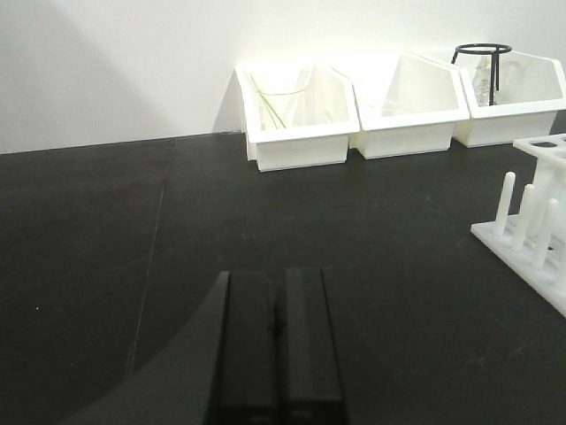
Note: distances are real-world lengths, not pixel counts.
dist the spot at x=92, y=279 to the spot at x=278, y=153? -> Around 29.8 cm
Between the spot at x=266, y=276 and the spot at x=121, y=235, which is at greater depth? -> The spot at x=121, y=235
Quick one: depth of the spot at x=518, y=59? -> Around 71.6 cm
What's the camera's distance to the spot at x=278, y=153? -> Around 61.4 cm
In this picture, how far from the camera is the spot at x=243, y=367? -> Around 8.0 cm
